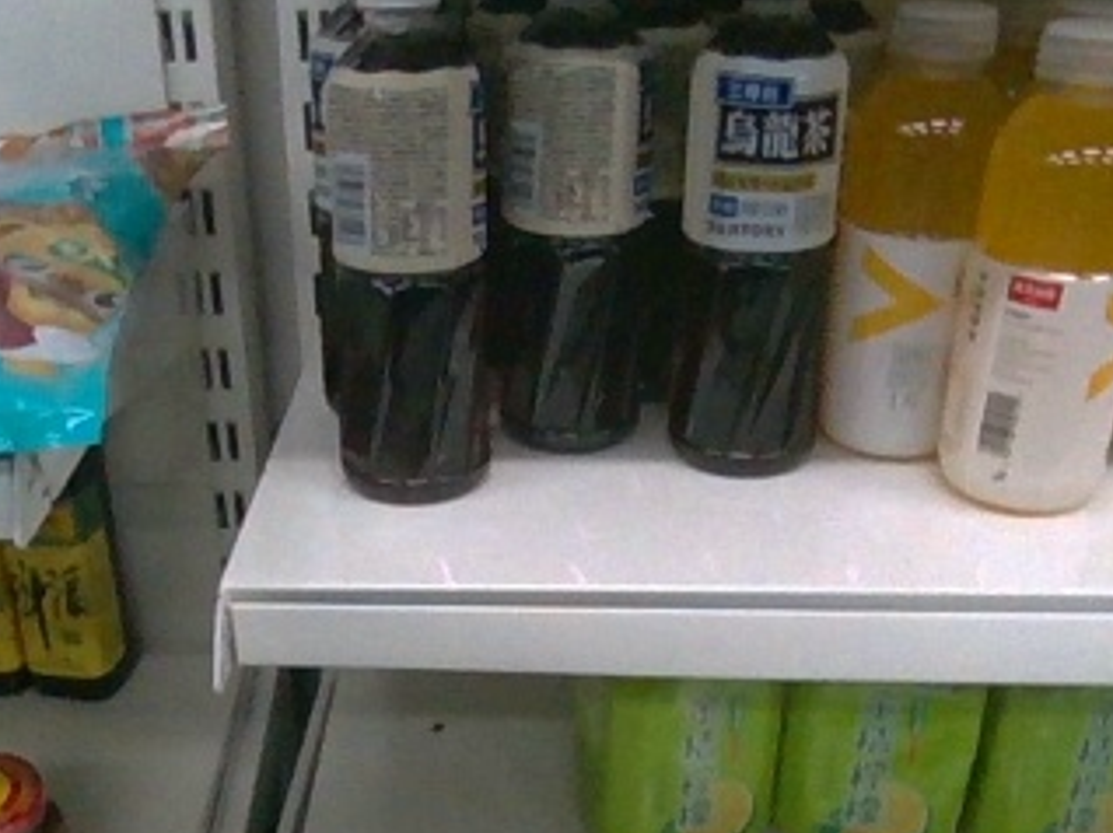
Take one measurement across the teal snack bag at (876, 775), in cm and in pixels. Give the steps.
True size ≈ 9.7 cm
Endpoints: (779, 773), (968, 778)
Size in the image = √((968 − 779)² + (778 − 773)²) = 189 px
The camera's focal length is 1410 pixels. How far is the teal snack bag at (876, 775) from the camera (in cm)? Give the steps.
Depth = focal length × true size / size in the image = 1410 × 9.7 / 189 = 72.4 cm
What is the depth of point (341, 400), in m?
0.583
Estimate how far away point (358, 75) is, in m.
0.511
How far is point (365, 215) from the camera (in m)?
0.529
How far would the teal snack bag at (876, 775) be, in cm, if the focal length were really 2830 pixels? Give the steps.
Depth = focal length × true size / size in the image = 2830 × 9.7 / 189 = 145.2 cm
